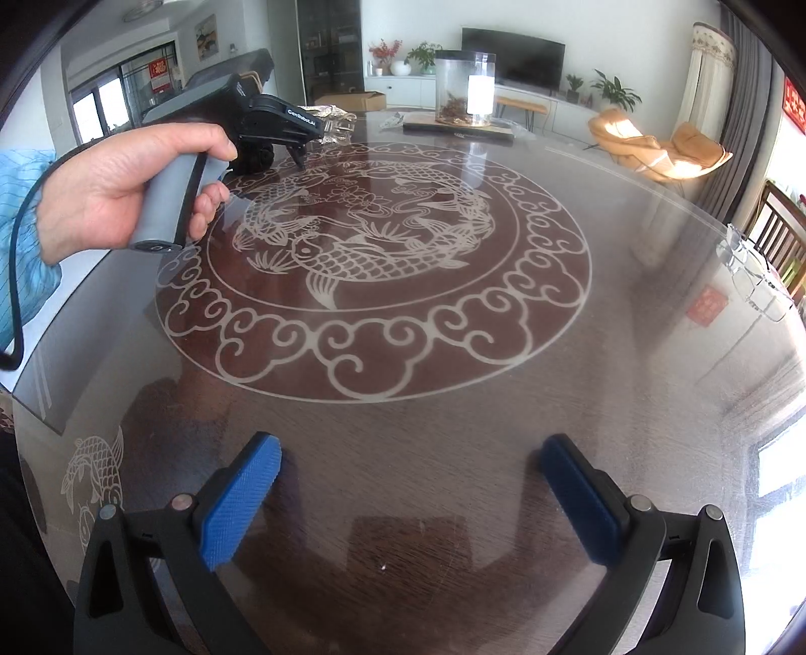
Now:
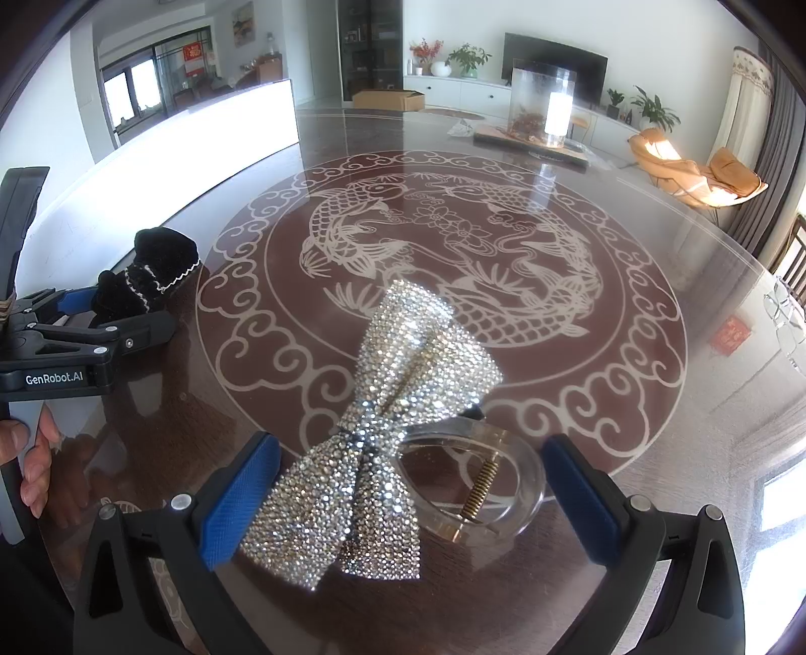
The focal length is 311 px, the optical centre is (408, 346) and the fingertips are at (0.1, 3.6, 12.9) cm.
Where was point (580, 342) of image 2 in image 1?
[458, 272]
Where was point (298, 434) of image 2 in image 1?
[215, 358]
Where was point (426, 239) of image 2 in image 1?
[333, 212]
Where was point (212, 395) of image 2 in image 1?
[159, 343]
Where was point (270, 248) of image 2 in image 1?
[212, 236]
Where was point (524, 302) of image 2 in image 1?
[407, 246]
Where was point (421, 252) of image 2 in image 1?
[327, 222]
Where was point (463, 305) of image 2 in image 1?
[351, 254]
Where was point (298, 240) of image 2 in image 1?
[234, 227]
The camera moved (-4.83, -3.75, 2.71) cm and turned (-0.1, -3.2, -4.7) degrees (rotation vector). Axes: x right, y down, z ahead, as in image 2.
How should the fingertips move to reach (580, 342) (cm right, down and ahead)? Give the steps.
In image 1: (458, 272)
Lens distortion: too large to triangulate
Depth ≈ 14.4 cm
Right of the camera ≈ 9.0 cm
Down from the camera ≈ -0.2 cm
Offset = (right, down, depth) − fingertips = (9.0, -0.2, 14.4) − (0.1, 3.6, 12.9) = (8.9, -3.8, 1.5) cm
If I closed now, would that point be between the fingertips? no
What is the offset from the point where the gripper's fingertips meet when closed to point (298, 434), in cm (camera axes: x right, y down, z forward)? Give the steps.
In image 1: (215, 358)
Lens distortion: significant, but it mostly cancels in the depth
With the camera's turn undone = (215, 358) rotated by (0.1, 3.2, 4.7) degrees = (238, 342)
Shift in y = 342 − 434 = -92 px
Pixels from centre = 342 − 346 = -4 px
Depth = (focal length × move down − pixels from centre × move ahead) ÷ shift = (311 × (-3.75) − (-4) × 2.71) ÷ (-92) = (-1166.25 − (-10.84)) ÷ (-92) = -1155.41 ÷ (-92) = 12.6 cm
Right of the camera ≈ -4.8 cm
Down from the camera ≈ 3.8 cm
Offset = (right, down, depth) − fingertips = (-4.8, 3.8, 12.6) − (0.1, 3.6, 12.9) = (-4.9, 0.2, -0.3) cm
If I closed now, would that point be between the fingertips? maybe
